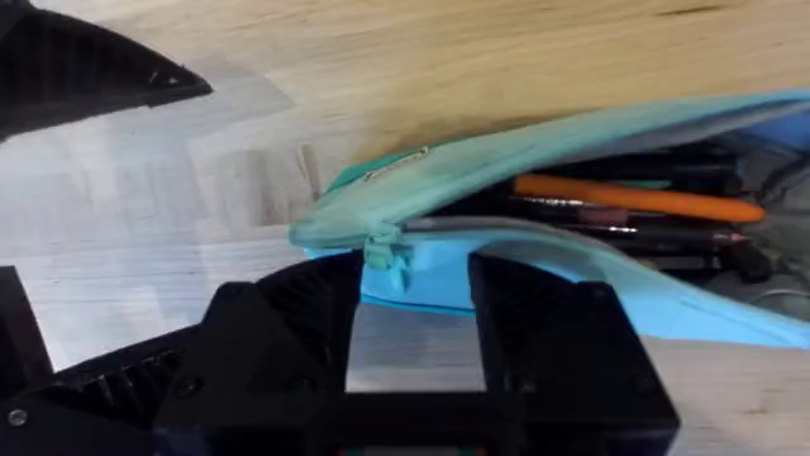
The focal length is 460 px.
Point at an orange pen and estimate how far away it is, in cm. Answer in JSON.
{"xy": [639, 199], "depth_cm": 20.8}
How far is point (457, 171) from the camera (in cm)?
19.9
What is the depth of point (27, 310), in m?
0.190
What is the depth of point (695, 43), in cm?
23.7
